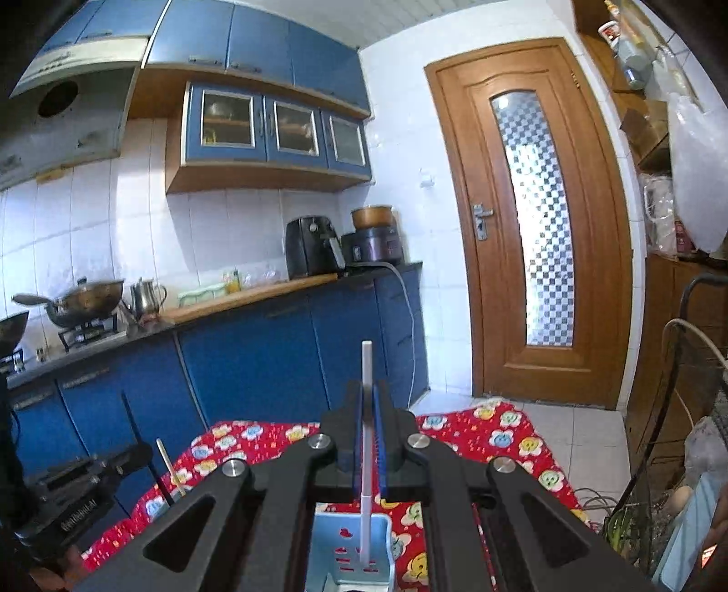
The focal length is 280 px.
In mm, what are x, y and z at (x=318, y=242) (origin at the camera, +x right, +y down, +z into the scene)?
(-205, -331, 1202)

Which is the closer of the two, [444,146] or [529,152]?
[529,152]

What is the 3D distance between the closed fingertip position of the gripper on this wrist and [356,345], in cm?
102.2

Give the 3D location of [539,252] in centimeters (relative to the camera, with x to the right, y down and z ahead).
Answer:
(82.2, -29.8, 110.1)

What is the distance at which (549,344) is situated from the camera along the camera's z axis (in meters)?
1.171

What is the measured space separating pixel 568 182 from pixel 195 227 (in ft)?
5.609

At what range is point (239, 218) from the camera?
1.219 m

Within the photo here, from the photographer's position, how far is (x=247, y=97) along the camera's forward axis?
0.861 m

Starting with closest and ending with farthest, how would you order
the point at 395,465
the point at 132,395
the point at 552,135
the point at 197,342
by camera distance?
the point at 395,465 < the point at 132,395 < the point at 197,342 < the point at 552,135

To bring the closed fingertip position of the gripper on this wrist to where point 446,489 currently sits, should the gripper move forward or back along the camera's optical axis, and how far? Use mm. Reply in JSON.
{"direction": "back", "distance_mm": 76}

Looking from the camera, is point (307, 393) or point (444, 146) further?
point (444, 146)

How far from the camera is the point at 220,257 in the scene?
1.159 m

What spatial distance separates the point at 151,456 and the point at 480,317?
144.4cm

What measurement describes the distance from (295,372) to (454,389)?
104.8 cm

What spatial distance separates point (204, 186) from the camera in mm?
1009

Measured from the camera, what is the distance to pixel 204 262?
3.612 ft

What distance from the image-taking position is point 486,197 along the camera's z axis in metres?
1.184

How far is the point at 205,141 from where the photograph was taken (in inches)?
30.31

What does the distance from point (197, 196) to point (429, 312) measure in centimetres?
136.3

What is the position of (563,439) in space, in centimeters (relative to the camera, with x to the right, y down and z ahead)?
(88.9, 55.2, 92.8)

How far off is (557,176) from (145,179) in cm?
184.8

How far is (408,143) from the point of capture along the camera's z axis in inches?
52.67

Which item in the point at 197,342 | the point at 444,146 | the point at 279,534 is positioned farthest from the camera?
the point at 444,146

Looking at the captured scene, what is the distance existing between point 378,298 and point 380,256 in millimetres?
262

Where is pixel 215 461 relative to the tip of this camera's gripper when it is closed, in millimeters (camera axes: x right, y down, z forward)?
(-245, 201, 236)

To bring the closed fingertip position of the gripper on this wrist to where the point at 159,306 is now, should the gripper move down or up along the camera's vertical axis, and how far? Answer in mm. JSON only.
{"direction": "up", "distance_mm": 77}

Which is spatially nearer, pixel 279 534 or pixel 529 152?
pixel 279 534
